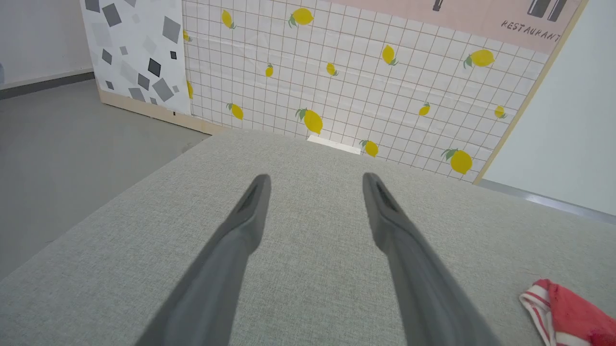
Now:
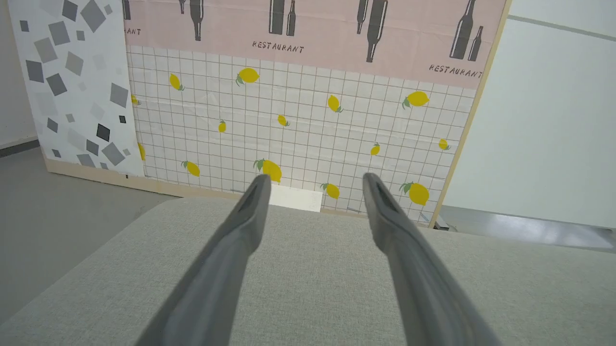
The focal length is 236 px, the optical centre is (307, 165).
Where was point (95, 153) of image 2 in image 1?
[146, 87]
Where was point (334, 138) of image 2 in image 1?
[382, 93]
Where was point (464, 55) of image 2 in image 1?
[545, 13]
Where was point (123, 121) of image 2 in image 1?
[174, 57]
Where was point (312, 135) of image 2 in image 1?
[360, 88]
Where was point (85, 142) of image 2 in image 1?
[137, 75]
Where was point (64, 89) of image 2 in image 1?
[119, 20]
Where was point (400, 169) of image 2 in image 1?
[446, 134]
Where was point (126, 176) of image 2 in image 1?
[173, 113]
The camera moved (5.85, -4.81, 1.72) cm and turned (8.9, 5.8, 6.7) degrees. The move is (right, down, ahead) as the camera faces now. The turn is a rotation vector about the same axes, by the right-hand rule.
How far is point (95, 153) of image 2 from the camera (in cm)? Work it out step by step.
In image 1: (146, 87)
Lens distortion: too large to triangulate
Depth: about 103.9 cm
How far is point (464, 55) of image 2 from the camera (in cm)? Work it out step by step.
In image 1: (545, 13)
Lens distortion: too large to triangulate
Depth: about 74.7 cm
